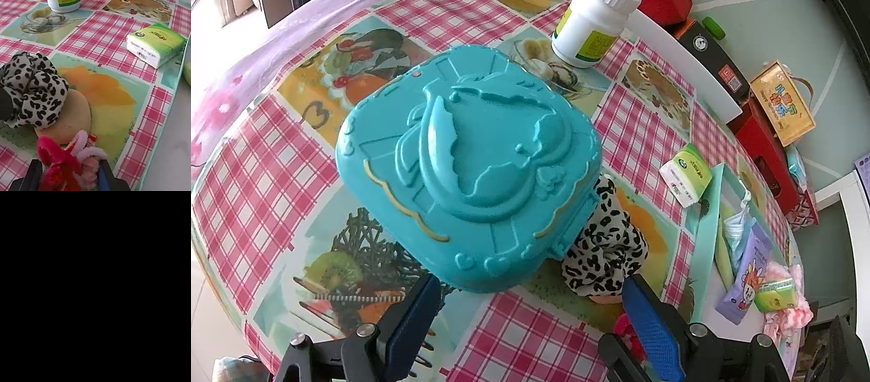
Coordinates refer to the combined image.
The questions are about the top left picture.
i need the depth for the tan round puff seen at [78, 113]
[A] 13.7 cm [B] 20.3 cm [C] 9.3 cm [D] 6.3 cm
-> A
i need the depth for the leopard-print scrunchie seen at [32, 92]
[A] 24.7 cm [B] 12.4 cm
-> B
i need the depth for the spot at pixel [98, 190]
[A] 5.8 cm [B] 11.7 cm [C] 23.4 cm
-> B
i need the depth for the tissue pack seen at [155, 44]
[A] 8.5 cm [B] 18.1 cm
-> B
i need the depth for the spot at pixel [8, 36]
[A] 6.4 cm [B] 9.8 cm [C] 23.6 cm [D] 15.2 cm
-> C
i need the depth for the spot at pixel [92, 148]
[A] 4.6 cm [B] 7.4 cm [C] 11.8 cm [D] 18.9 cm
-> C
